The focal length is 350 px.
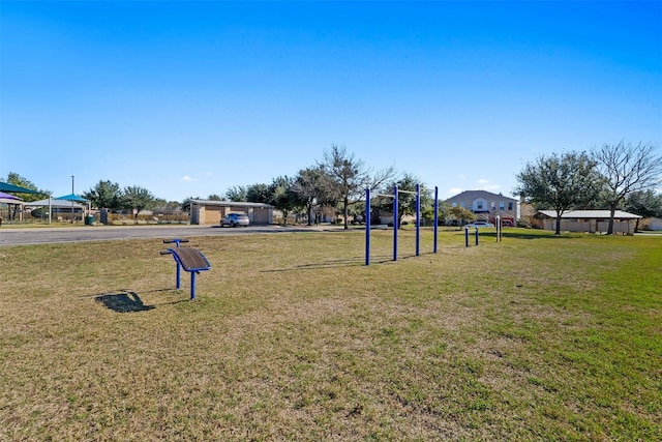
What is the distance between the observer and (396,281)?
26.9 feet

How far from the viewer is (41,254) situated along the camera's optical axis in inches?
407

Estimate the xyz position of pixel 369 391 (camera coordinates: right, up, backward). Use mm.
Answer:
(342, -1506, -3072)

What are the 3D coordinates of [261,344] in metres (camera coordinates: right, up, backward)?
(-0.83, -1.47, -4.15)

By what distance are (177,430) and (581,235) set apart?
127 feet

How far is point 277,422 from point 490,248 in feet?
54.5

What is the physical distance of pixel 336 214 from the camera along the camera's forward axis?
50531 mm

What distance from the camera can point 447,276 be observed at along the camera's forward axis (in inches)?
348

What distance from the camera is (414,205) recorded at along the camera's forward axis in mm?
36625

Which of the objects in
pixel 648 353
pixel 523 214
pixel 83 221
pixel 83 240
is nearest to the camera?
pixel 648 353

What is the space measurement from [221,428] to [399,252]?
12.6m

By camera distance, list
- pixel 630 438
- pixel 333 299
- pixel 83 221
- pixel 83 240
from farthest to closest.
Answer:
pixel 83 221 > pixel 83 240 > pixel 333 299 > pixel 630 438

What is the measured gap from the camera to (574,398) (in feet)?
9.70

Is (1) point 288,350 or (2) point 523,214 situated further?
(2) point 523,214

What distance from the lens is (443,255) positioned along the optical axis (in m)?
13.8

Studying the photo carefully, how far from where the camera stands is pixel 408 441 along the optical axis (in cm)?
243

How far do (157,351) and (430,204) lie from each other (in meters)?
37.0

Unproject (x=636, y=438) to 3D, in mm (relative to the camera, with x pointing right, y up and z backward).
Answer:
(2146, -1525, -2445)

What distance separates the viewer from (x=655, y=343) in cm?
421

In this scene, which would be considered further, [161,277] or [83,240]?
[83,240]

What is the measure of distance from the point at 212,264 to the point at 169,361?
6.82 m

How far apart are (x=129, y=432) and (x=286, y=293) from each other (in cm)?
428

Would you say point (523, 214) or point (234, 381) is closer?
point (234, 381)
